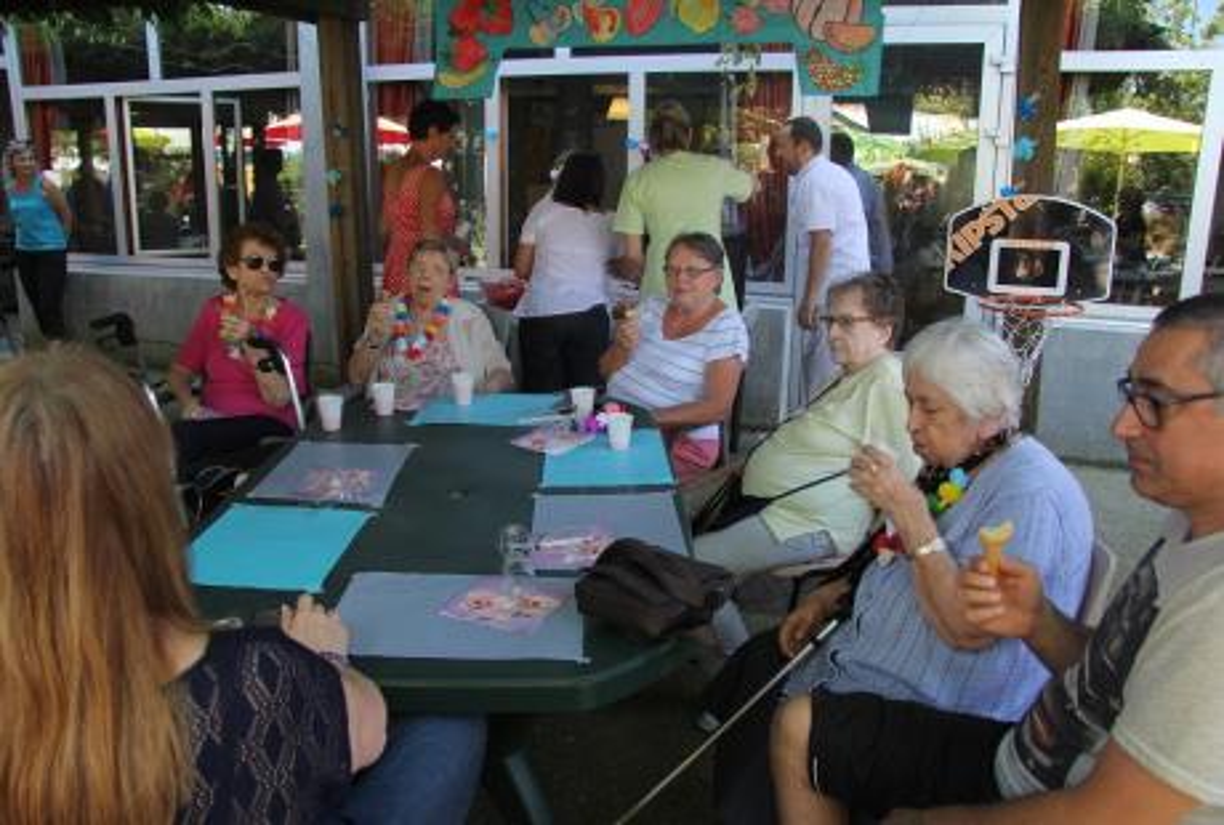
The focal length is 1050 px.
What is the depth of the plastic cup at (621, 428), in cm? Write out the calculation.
Edge pixels: (620, 411), (617, 450)
Actual span: about 10.4 cm
Span in pixels = sqrt((620 - 617)^2 + (450 - 411)^2) = 39 px
Distance from the camera = focal length * actual span / span in pixels = 1050 * 10.4 / 39 = 280.0 cm
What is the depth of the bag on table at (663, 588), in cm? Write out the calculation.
Edge pixels: (584, 570), (716, 614)
Actual span: about 23.1 cm
Span in pixels = sqrt((716 - 584)^2 + (614 - 570)^2) = 139 px
Distance from the camera = focal length * actual span / span in pixels = 1050 * 23.1 / 139 = 174.5 cm
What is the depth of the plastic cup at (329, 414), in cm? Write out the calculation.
Edge pixels: (329, 391), (329, 432)
Actual span: about 11.8 cm
Span in pixels = 432 - 391 = 41 px
Distance from the camera = focal length * actual span / span in pixels = 1050 * 11.8 / 41 = 302.2 cm
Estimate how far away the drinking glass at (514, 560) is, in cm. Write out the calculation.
Edge pixels: (512, 523), (514, 597)
Actual span: about 14.3 cm
Span in pixels = sqrt((514 - 512)^2 + (597 - 523)^2) = 74 px
Distance from the camera = focal length * actual span / span in pixels = 1050 * 14.3 / 74 = 202.9 cm
